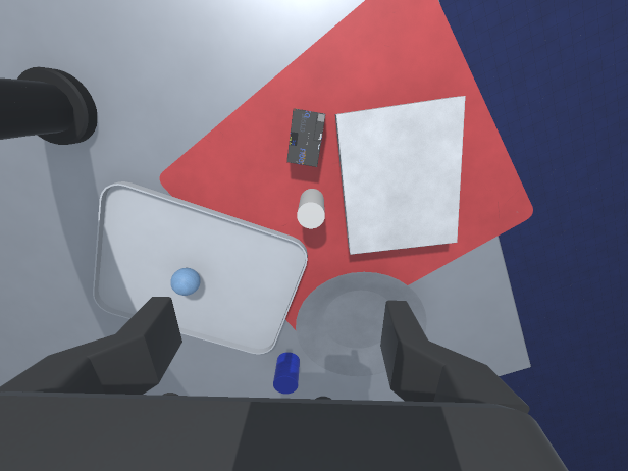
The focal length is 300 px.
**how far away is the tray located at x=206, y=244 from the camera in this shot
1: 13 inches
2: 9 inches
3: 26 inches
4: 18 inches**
4

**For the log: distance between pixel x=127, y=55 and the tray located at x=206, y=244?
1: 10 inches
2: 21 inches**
1

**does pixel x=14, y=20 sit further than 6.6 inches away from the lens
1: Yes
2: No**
1

